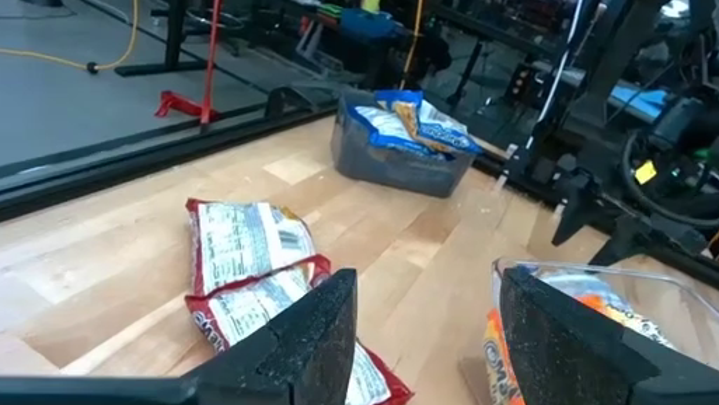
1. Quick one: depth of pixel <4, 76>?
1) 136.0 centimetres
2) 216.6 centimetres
2)
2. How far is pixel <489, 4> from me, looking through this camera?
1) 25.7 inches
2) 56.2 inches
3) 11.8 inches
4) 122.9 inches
4)
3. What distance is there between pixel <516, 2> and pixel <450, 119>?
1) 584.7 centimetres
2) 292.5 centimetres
2)
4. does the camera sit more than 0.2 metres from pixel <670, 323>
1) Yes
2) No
1)
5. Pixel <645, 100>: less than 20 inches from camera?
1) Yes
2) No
2)
